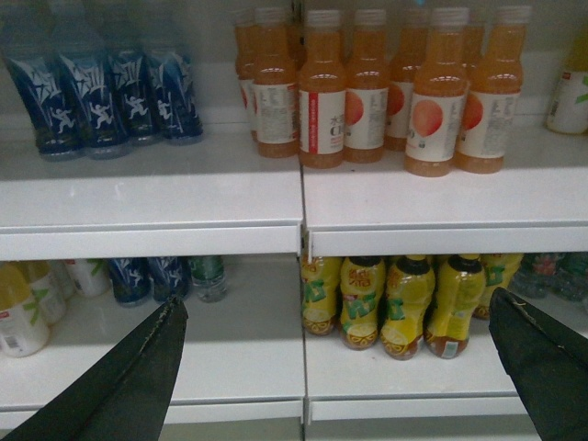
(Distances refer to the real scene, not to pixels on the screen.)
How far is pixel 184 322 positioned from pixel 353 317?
49.9 cm

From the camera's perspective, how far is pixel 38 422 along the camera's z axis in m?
0.061

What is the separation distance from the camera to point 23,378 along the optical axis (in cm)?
57.8

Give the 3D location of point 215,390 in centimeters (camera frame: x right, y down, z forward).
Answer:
(-13.1, 24.3, 56.1)

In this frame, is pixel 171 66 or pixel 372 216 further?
pixel 171 66

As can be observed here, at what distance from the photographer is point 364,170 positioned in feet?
1.692

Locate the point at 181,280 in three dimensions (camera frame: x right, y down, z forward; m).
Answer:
(-0.228, 0.096, 0.704)

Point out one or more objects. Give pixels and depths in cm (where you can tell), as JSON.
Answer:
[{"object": "shelves", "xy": [441, 208]}, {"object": "orange drink bottles", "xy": [431, 101], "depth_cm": 44.5}]

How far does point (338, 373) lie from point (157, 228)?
1.181 ft

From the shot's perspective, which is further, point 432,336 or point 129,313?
point 129,313

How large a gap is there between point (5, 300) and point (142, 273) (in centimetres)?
20.4

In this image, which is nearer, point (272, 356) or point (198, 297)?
point (272, 356)

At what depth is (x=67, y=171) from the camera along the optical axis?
52.9 cm

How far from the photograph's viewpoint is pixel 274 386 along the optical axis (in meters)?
0.563

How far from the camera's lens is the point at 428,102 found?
44.7cm

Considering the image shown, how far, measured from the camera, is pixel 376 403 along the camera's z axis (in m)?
0.543

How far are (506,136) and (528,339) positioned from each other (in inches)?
18.46

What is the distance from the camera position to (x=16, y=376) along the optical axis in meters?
0.581
